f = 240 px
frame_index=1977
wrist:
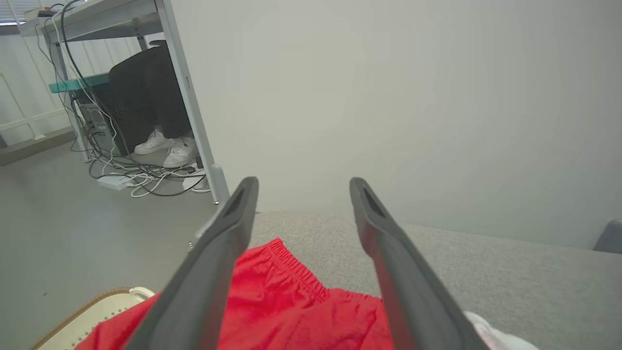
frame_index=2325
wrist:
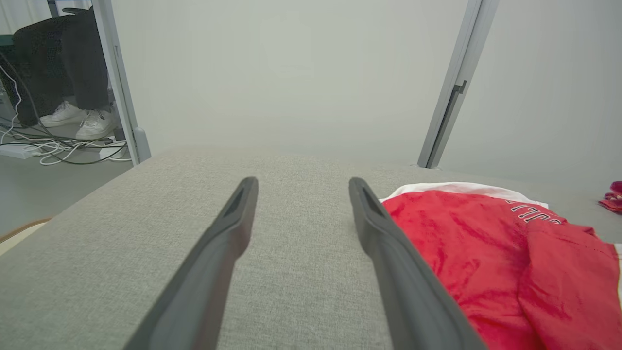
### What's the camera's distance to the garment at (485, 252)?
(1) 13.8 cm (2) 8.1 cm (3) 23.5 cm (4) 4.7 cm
(3)

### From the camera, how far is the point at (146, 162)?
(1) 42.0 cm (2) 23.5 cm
(1)

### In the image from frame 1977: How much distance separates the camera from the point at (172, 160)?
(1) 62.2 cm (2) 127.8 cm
(2)

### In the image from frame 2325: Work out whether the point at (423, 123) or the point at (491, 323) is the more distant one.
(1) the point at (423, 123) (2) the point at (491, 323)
(1)

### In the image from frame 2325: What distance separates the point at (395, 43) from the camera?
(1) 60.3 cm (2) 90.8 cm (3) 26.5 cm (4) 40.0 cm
(1)

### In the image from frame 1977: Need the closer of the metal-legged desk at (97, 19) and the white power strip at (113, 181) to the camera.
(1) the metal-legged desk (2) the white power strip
(1)

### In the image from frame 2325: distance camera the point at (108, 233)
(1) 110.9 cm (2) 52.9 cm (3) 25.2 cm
(3)

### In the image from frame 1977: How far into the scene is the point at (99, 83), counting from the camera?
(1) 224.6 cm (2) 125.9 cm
(2)

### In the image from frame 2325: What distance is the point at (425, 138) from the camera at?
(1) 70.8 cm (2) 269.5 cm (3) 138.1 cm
(1)

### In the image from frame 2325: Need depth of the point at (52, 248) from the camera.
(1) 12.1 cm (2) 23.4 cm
(2)

